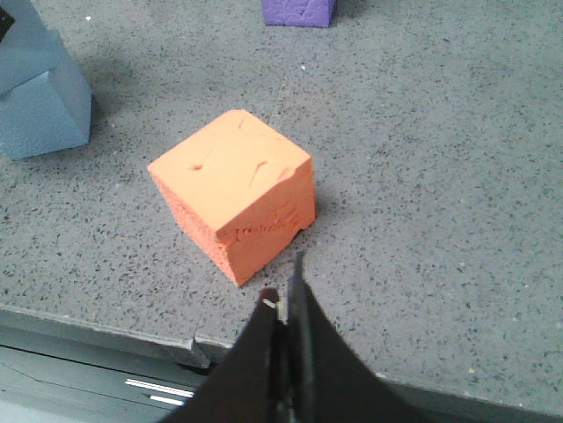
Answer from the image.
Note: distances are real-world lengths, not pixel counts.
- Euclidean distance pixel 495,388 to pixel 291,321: 155 millimeters
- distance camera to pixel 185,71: 368 millimeters
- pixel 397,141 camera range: 296 millimeters
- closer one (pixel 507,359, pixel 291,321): pixel 291,321
